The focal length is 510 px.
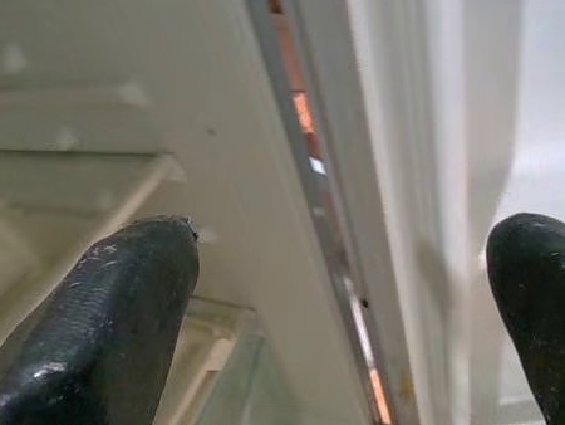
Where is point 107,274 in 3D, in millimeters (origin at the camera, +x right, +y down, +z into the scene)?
(-24, 8, 70)

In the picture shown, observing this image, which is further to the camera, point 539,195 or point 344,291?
point 344,291

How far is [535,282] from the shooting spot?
8.1 centimetres

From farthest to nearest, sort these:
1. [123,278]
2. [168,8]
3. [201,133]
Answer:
[201,133], [168,8], [123,278]

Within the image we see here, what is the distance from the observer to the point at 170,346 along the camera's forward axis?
9.2 centimetres

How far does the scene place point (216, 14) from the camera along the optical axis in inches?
10.41

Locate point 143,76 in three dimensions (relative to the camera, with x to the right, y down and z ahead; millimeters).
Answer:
(-83, -82, 313)

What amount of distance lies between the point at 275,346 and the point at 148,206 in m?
0.194

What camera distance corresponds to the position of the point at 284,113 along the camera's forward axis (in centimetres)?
30.0

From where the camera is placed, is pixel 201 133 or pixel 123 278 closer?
pixel 123 278

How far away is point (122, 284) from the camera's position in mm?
69

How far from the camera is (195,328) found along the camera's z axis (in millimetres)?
463

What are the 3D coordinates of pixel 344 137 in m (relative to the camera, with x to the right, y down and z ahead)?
(0.035, -0.042, 0.285)

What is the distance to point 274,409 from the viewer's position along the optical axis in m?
0.550

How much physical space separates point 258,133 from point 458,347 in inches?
6.86

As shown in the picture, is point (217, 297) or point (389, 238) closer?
point (389, 238)

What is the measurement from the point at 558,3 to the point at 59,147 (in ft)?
1.125

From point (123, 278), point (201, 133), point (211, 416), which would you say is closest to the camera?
point (123, 278)

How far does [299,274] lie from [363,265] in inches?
2.51

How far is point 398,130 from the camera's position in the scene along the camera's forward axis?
0.215m

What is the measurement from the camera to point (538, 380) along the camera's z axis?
0.272 ft

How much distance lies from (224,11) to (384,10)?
0.111 meters

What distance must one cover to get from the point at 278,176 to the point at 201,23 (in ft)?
0.359
